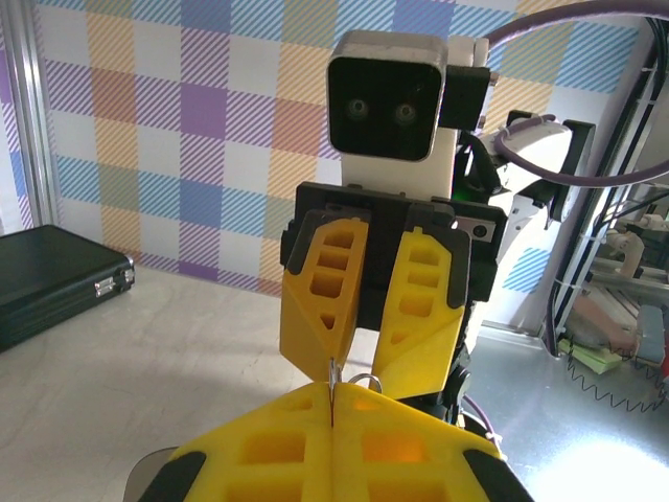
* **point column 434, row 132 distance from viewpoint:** 15.4 cm
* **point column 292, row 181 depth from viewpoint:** 76.0 cm
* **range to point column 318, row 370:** 12.9 cm
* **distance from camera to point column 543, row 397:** 60.5 cm
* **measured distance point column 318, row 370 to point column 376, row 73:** 10.2 cm
